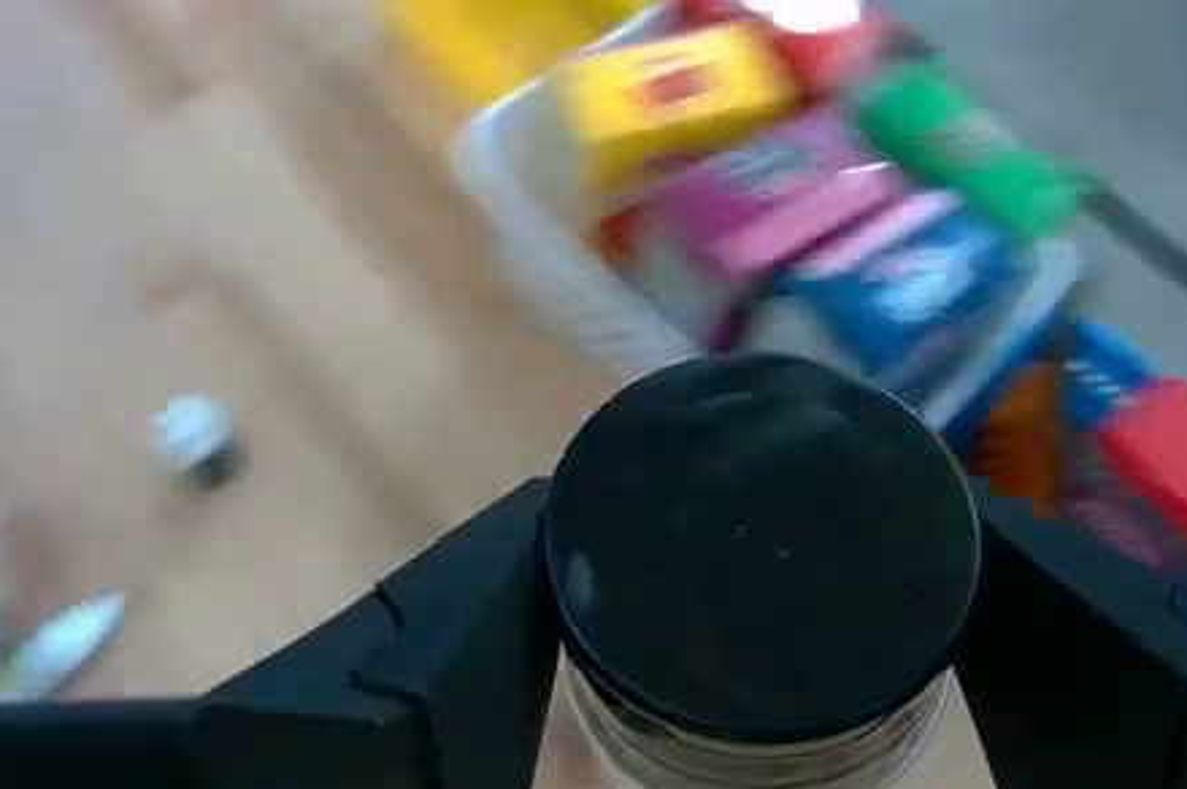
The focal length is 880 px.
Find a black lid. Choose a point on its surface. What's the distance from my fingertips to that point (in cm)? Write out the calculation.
Where the fingertips would meet: pixel (768, 520), depth ≈ 10.9 cm
Black lid: pixel (761, 528), depth ≈ 8.8 cm
Ahead = object depth - fingertip depth = 8.8 - 10.9 = -2.1 cm
Right of the fingertips ≈ -0.3 cm
Down from the fingertips ≈ -0.3 cm
Total distance = sqrt(ahead^2 + right^2 + down^2) = sqrt((-2.1)^2 + (-0.3)^2 + (-0.3)^2) = 2.1 cm
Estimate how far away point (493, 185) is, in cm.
30.6
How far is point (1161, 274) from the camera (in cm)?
156.7
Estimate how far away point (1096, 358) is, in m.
0.34
